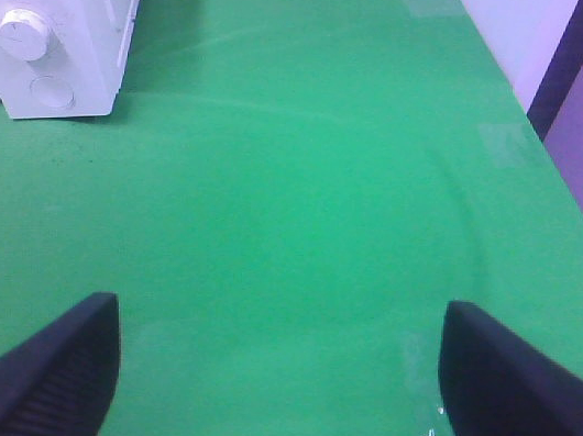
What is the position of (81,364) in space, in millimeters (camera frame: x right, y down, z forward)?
(-36, 25, 95)

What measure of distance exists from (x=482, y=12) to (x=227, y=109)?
1.057 feet

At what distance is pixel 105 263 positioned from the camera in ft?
1.377

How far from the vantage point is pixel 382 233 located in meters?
0.436

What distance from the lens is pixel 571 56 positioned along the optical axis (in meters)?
1.092

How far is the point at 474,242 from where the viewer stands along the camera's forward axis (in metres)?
0.431

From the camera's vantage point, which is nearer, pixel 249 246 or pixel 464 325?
pixel 464 325

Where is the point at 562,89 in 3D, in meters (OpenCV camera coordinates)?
(0.568, -0.270, 1.157)

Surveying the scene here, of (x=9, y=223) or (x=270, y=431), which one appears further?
(x=9, y=223)

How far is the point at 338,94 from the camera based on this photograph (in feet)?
1.768

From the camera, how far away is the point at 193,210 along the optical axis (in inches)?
17.72

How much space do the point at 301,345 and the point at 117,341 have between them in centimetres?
27.6

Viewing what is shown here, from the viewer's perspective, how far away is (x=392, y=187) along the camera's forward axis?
465mm

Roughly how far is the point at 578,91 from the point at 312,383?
1.017 metres

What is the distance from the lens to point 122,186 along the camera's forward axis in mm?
466

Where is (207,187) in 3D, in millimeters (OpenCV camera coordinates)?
(-71, -26, 464)

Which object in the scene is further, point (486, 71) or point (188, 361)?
point (486, 71)

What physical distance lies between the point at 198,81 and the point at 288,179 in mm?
160

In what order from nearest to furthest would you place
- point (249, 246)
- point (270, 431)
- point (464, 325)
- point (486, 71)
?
point (464, 325)
point (270, 431)
point (249, 246)
point (486, 71)

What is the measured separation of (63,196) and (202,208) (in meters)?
0.119

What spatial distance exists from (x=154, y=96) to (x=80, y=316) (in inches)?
18.44

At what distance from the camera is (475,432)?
0.105 metres

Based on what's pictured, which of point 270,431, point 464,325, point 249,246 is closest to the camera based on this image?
point 464,325
